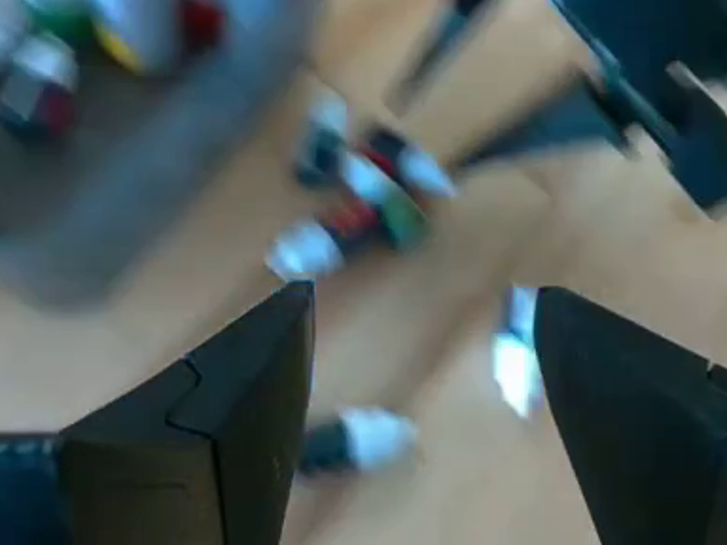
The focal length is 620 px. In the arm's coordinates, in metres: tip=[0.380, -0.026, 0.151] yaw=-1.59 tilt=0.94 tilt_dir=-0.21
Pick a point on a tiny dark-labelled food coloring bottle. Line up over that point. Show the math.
Tiny dark-labelled food coloring bottle: at (358, 441)
Spot straight below the gripper: (311, 459)
Error right in the image ≈ 0.016 m
Error up in the image ≈ 0.006 m
Image right, in the arm's axes = (cos(yaw), sin(yaw)) = (cos(-1.59), sin(-1.59)) = (-0.019, -1.000)
Image up, in the arm's axes = (-sin(yaw), cos(yaw)) = (1.000, -0.019)
Move = error right × image right + error up × image up = 0.016 × (-0.019, -1.000) + 0.006 × (1.000, -0.019) = (0.006, -0.016) m
Target = tip + move = (0.380, -0.026) + (0.006, -0.016) = (0.386, -0.042) m
Length of the move = √(0.006² + (-0.016)²) = 0.017 m
Lined up already (within 0.02 m)? 0.017 < 0.02, so yes
